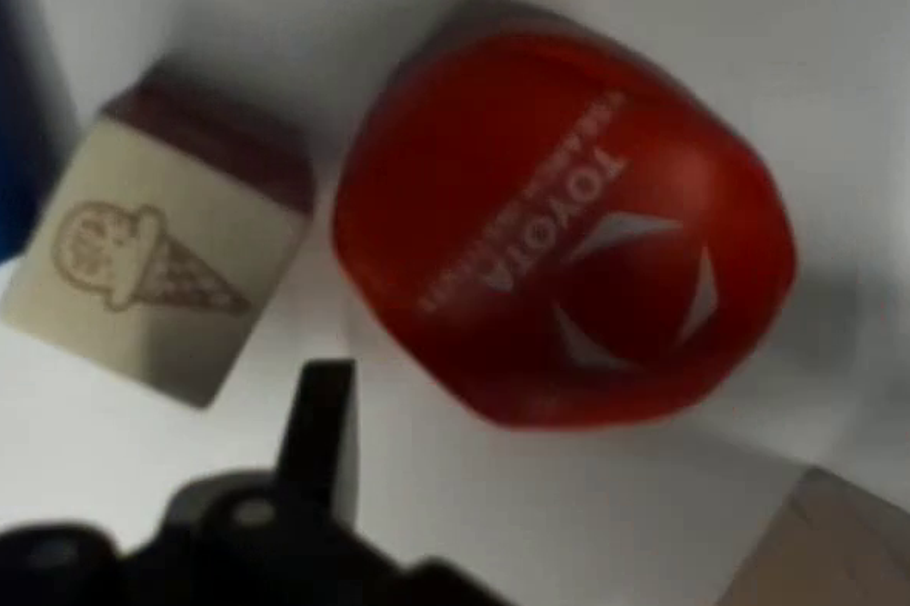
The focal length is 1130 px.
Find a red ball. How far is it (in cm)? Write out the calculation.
Location: (563, 235)
Opposite edges: (390, 91), (727, 376)
Apparent size = √((727 − 390)² + (376 − 91)²) = 441 px
Actual size ≈ 6.2 cm
Distance from the camera = focal length × actual size / apparent size = 1130 × 6.2 / 441 = 15.9 cm
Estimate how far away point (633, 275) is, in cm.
15.5
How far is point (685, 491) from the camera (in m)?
0.201
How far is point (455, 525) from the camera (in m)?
0.198
